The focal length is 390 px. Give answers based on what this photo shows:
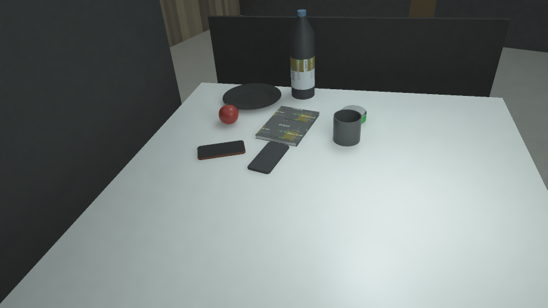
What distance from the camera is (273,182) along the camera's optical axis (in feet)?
3.529

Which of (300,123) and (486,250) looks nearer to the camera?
(486,250)

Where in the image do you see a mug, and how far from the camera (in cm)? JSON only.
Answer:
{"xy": [347, 130], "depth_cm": 116.5}

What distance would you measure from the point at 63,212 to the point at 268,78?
1.010 meters

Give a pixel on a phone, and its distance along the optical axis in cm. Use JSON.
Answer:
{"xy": [268, 157], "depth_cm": 115.8}

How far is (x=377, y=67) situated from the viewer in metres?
1.630

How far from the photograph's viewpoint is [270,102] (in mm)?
1442

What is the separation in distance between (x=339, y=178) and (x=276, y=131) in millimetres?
296

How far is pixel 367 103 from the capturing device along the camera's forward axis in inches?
55.69

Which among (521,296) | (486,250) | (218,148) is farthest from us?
(218,148)

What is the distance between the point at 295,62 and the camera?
4.587 ft

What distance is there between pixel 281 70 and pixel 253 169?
752mm

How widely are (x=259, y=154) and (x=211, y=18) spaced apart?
2.624ft

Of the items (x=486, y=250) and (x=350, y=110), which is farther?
(x=350, y=110)

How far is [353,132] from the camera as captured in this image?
1.172m

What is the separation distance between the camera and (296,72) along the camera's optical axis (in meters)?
1.416

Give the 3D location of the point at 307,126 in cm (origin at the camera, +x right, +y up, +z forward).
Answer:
(11.0, 8.8, 128.3)

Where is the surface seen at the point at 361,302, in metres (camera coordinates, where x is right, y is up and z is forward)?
(0.167, -0.286, 0.757)

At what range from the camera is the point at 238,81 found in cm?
182.4

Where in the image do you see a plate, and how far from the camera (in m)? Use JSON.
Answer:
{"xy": [252, 96], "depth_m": 1.509}
